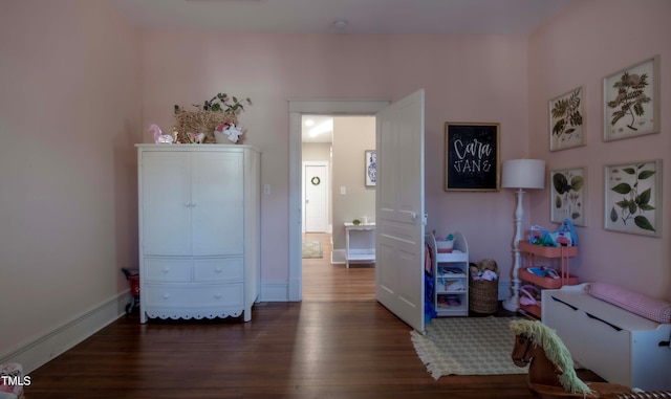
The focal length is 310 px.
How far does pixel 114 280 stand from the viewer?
2816 mm

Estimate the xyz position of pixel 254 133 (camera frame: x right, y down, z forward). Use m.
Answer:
(-0.86, -0.70, 3.27)

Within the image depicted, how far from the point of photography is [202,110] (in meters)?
3.14

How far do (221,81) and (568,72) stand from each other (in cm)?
327

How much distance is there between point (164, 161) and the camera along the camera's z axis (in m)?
2.68

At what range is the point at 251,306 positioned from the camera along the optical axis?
9.37 feet

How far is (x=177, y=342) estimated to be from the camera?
2387mm

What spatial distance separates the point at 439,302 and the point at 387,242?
2.47ft

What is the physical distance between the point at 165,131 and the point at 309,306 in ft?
7.71

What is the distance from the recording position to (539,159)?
3104 mm

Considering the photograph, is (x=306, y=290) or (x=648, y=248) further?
(x=306, y=290)

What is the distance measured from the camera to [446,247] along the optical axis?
294cm

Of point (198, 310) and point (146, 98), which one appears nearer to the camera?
point (198, 310)

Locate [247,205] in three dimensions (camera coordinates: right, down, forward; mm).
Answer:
(-777, 56, 2756)

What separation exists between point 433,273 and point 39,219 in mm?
3047

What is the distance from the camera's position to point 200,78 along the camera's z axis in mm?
3232

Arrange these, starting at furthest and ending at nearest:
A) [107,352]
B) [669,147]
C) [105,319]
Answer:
[105,319] → [107,352] → [669,147]

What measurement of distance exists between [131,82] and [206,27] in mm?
912

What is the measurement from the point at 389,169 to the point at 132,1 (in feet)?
8.96

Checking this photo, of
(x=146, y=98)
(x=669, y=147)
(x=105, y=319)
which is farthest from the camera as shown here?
(x=146, y=98)

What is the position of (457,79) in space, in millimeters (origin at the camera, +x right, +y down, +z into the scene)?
(1294, -1278, 3289)

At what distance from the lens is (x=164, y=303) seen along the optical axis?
2.72 metres

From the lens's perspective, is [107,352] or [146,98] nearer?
[107,352]
